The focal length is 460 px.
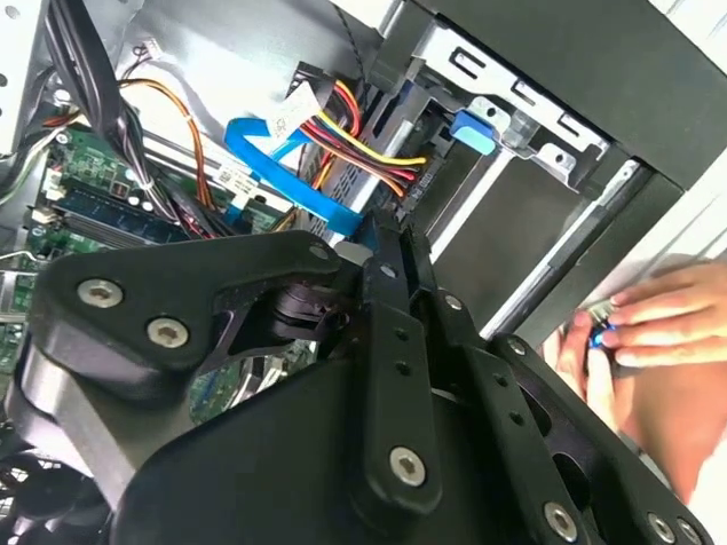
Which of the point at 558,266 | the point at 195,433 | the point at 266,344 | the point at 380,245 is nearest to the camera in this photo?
the point at 195,433

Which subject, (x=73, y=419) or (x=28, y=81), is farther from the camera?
(x=28, y=81)

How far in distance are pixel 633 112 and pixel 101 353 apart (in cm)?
17.1

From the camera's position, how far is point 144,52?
267 mm

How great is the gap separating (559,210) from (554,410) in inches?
5.15

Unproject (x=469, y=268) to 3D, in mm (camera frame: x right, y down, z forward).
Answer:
(62, -2, 265)

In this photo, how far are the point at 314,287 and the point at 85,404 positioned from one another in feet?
0.181

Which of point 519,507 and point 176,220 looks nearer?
point 519,507

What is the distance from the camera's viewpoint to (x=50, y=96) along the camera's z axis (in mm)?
238

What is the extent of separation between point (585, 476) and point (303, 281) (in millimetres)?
73

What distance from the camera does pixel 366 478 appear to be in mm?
59

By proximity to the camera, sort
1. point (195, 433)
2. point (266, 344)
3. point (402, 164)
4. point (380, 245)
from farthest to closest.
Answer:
1. point (402, 164)
2. point (380, 245)
3. point (266, 344)
4. point (195, 433)

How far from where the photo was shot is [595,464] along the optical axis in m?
0.092

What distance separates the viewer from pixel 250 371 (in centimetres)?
31.9

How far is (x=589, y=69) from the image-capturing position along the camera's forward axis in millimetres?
144

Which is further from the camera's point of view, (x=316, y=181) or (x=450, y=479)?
(x=316, y=181)

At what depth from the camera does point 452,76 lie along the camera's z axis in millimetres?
143

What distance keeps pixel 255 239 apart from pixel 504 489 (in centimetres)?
6.9

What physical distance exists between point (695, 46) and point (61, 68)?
22.9 cm

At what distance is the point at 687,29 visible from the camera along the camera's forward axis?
31.0 cm

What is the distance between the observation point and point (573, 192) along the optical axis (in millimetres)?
204

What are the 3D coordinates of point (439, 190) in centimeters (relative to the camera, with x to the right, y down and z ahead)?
(3.0, -3.3, 18.2)

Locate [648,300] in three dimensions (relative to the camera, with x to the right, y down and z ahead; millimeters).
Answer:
(255, 25, 404)
